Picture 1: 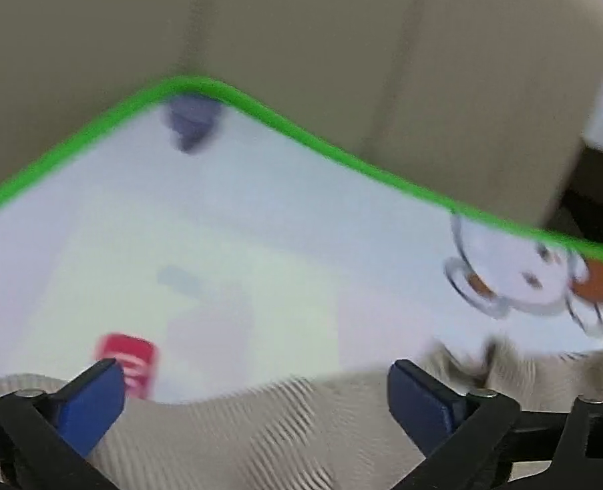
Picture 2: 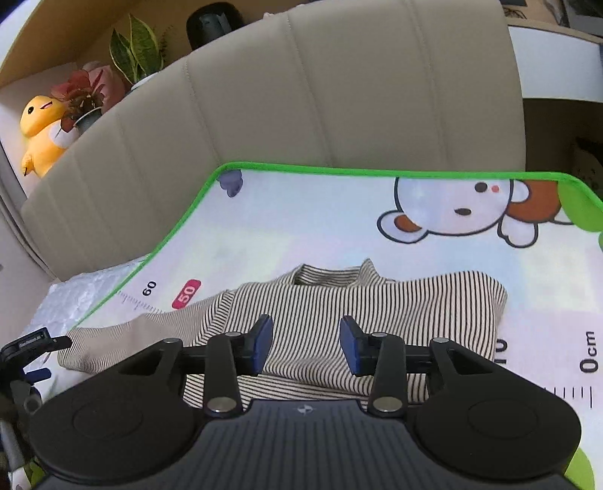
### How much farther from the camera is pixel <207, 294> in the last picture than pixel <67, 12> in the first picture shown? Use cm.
7.7 cm.

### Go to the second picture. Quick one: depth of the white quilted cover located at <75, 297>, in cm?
~57.0 cm.

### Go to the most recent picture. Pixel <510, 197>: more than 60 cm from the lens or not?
No.

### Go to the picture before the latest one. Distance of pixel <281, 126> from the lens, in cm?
~42.1 cm.

